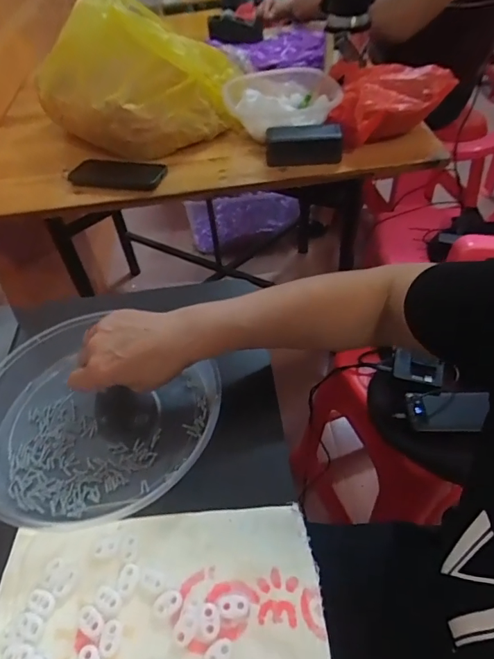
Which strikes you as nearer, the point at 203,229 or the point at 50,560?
the point at 50,560

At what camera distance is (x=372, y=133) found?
31.74 inches

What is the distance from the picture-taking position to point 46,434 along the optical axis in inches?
17.57

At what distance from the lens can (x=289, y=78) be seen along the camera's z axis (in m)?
0.980

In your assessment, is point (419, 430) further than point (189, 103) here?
No

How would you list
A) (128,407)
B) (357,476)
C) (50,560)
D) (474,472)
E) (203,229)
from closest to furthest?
(50,560) → (128,407) → (474,472) → (357,476) → (203,229)

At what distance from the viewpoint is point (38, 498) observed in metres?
0.400

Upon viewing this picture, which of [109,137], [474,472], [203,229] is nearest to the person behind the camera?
[474,472]

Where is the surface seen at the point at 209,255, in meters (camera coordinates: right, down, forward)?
(-0.152, -0.303, 1.873)

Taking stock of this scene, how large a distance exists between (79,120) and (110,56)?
13.4cm

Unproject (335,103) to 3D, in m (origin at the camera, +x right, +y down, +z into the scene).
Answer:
(0.161, -0.410, 0.829)

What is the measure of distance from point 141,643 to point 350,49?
39.43 inches

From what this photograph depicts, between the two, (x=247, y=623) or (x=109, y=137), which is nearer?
(x=247, y=623)

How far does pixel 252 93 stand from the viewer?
0.856 metres

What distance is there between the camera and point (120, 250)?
170.1 cm

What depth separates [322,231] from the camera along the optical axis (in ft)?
6.621

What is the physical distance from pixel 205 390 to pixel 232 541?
15.1 centimetres

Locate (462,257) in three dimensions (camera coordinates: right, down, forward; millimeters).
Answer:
(470, -158, 996)

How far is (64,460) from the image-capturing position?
42.6 cm

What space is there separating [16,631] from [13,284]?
0.954m

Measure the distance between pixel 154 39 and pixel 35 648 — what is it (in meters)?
0.867

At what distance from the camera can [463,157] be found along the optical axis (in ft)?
4.392

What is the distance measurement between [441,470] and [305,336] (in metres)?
0.402
